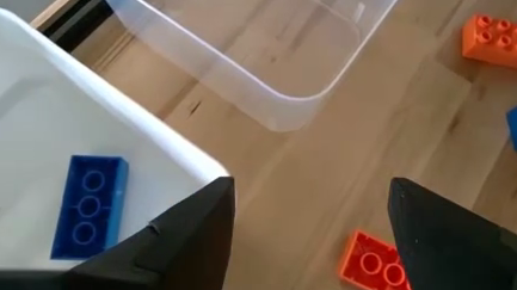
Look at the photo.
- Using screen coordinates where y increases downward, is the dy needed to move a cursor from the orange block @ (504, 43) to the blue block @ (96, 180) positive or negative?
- positive
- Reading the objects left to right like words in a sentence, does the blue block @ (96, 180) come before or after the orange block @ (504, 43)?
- before
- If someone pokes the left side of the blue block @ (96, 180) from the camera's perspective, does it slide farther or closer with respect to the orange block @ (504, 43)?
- closer
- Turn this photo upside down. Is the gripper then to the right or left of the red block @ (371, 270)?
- right
